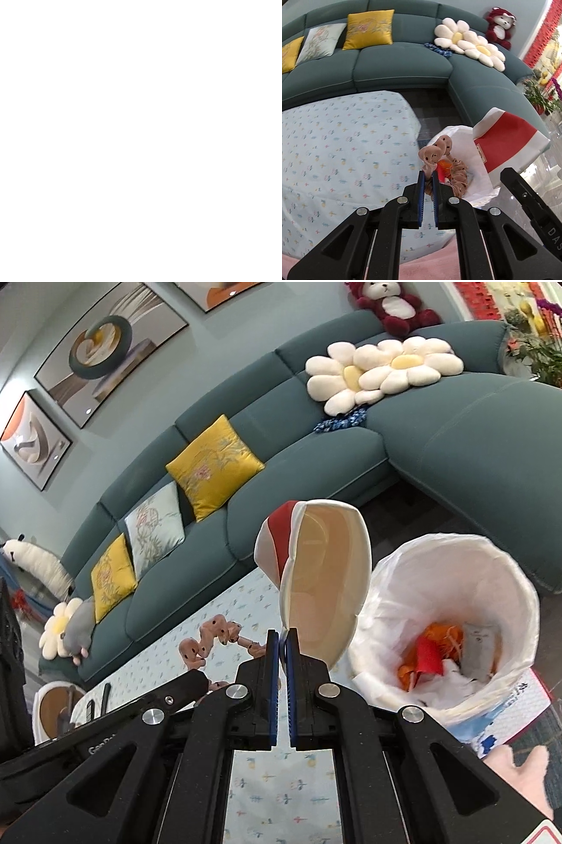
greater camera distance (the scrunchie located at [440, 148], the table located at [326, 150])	The table.
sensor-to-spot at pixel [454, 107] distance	122.3cm.
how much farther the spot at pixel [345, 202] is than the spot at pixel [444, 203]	19.0cm.
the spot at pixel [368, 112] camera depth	43.7cm.
